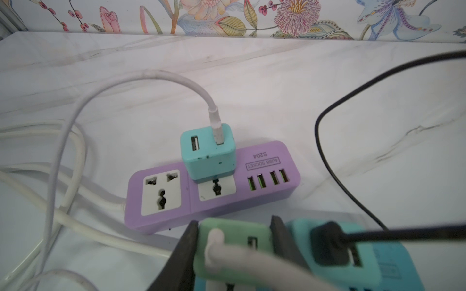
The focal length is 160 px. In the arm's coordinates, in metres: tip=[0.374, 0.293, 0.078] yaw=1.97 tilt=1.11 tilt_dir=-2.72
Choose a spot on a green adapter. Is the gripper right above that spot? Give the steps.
Green adapter: pixel (238, 230)
Where the gripper would land: (228, 232)
Gap right in the image: about 0.006 m
Gap up in the image: about -0.001 m
Image right, in the arm's axes = (cos(yaw), sin(yaw)) = (cos(1.97), sin(1.97)) = (-0.389, 0.921)
Image up, in the arm's axes = (-sin(yaw), cos(yaw)) = (-0.921, -0.389)
Move = gap right * image right + gap up * image up = 0.006 * (-0.389, 0.921) + (-0.001) * (-0.921, -0.389) = (-0.001, 0.006) m
Goal = tip + move = (0.374, 0.293) + (-0.001, 0.006) = (0.373, 0.299) m
Length of the move = sqrt((-0.001)^2 + 0.006^2) = 0.006 m
Lined up (within 0.02 m)? 0.006 < 0.02, so yes
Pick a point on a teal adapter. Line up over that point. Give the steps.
Teal adapter: pixel (208, 151)
Where the gripper would land: (228, 232)
Gap right in the image: about -0.014 m
Gap up in the image: about 0.048 m
Image right, in the arm's axes = (cos(yaw), sin(yaw)) = (cos(1.97), sin(1.97)) = (-0.389, 0.921)
Image up, in the arm's axes = (-sin(yaw), cos(yaw)) = (-0.921, -0.389)
Move = gap right * image right + gap up * image up = -0.014 * (-0.389, 0.921) + 0.048 * (-0.921, -0.389) = (-0.039, -0.032) m
Goal = tip + move = (0.374, 0.293) + (-0.039, -0.032) = (0.335, 0.261) m
Length of the move = sqrt((-0.039)^2 + (-0.032)^2) = 0.050 m
Lined up to begin with (within 0.02 m)? 0.050 >= 0.02, so no
